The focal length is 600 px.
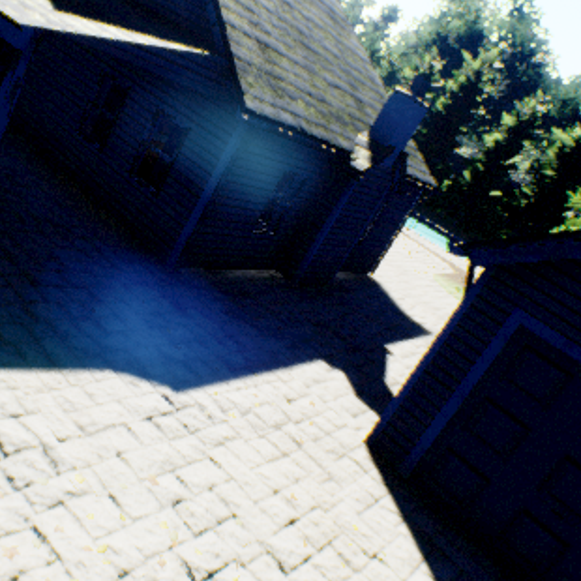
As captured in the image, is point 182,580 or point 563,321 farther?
point 563,321

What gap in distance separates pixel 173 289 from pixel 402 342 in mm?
6833

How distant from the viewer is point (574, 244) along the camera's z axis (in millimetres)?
7827

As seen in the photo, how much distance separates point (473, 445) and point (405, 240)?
23096 millimetres

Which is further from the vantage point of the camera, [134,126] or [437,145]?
[437,145]

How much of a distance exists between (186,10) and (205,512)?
30.7 feet

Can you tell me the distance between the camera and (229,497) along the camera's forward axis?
6859 mm

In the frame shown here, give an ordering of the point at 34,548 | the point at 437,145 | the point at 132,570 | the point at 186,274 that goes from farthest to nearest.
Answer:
the point at 437,145
the point at 186,274
the point at 132,570
the point at 34,548

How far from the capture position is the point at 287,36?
12.7m

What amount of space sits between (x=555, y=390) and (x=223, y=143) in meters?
6.59

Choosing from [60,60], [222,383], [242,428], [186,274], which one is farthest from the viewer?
[60,60]

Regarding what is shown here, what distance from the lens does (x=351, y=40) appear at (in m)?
16.7

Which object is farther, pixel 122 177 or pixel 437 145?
pixel 437 145

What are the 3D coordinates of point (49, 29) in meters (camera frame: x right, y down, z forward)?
(-3.22, -3.50, 7.34)

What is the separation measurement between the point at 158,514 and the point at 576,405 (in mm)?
5501

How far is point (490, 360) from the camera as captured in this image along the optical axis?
8847 mm

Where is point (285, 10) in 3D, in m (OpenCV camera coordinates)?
(-0.15, -6.33, 13.05)

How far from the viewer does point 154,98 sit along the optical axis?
11.8 meters

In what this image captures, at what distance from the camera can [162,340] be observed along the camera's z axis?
29.6 ft

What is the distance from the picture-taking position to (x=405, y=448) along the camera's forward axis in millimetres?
9451

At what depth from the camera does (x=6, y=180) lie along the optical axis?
36.1 feet

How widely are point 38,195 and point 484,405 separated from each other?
28.4ft

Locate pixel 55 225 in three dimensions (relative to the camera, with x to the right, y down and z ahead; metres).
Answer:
(-4.35, -1.20, 10.45)
